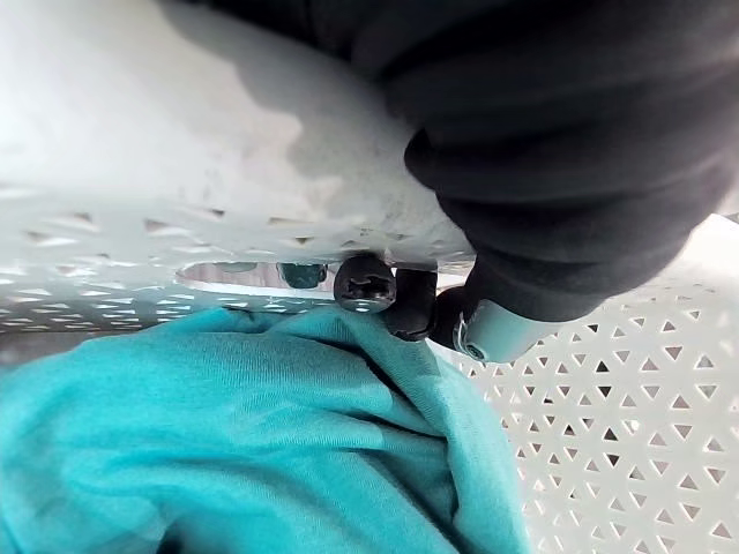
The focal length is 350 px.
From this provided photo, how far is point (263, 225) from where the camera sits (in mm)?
71

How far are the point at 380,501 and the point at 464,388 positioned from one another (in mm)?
41

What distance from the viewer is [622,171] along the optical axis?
45 millimetres

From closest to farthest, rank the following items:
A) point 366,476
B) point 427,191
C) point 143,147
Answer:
point 143,147, point 427,191, point 366,476

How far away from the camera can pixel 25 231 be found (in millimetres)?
63

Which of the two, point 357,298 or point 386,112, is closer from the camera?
point 386,112

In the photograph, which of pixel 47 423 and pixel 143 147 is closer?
pixel 143 147

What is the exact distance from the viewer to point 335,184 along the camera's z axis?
0.06 m

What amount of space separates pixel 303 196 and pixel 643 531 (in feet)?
0.67

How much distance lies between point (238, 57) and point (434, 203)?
4.3cm

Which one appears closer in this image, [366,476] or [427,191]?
[427,191]

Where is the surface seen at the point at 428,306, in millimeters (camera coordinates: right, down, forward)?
(15, 5, 104)

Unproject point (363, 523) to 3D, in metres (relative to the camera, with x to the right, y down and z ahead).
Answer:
(-0.004, 0.063, 0.093)

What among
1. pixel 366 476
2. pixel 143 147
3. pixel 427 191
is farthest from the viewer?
pixel 366 476

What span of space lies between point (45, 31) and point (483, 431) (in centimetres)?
12.2

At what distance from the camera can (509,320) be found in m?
0.08

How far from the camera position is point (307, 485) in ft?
0.32

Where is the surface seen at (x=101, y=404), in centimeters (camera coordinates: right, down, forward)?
(-7.7, 3.2, 9.6)

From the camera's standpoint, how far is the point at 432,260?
9.7 centimetres

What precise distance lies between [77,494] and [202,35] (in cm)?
12.2

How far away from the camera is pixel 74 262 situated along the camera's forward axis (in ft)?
0.28

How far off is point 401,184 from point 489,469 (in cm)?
8.5

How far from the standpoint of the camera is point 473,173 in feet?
0.18
